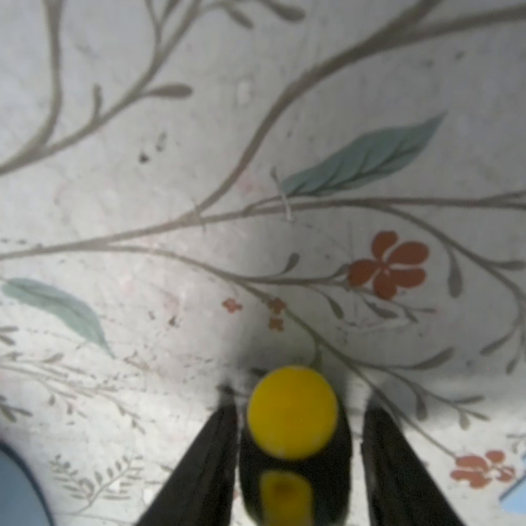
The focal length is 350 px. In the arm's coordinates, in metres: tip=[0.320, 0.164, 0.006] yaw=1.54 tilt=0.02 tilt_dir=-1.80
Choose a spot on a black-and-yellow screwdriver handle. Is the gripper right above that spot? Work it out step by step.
Black-and-yellow screwdriver handle: pixel (292, 411)
Where the gripper would land: (306, 429)
Error right in the image ~ -0.003 m
Error up in the image ~ 0.021 m
Image right, in the arm's axes = (cos(yaw), sin(yaw)) = (cos(1.54), sin(1.54)) = (0.031, 1.000)
Image up, in the arm's axes = (-sin(yaw), cos(yaw)) = (-1.000, 0.031)
Move = error right * image right + error up * image up = -0.003 * (0.031, 1.000) + 0.021 * (-1.000, 0.031) = (-0.021, -0.002) m
Target = tip + move = (0.320, 0.164) + (-0.021, -0.002) = (0.299, 0.162) m
Length of the move = sqrt((-0.021)**2 + (-0.002)**2) = 0.021 m
Lined up (within 0.02 m)? 0.021 >= 0.02, so no
